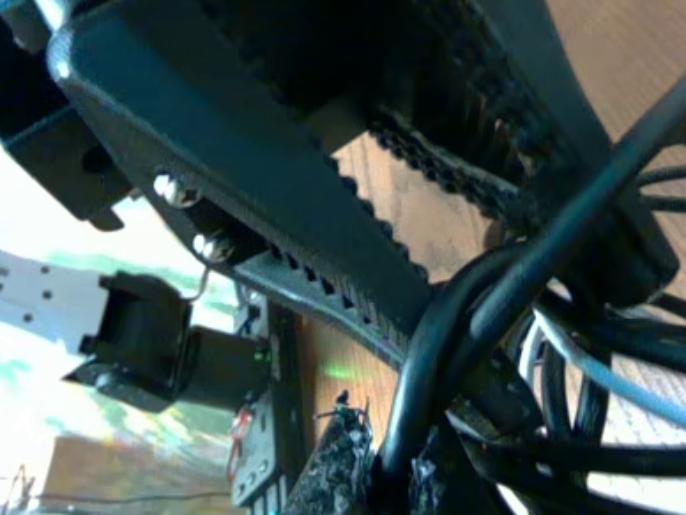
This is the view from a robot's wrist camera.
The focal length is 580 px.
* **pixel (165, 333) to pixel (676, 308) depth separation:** 227 mm
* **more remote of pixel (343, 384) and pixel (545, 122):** Pixel (343, 384)
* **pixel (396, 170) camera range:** 448 mm
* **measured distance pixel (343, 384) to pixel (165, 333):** 137 mm
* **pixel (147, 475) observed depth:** 1557 mm
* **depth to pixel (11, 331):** 365 mm
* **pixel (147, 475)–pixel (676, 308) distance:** 1597 mm
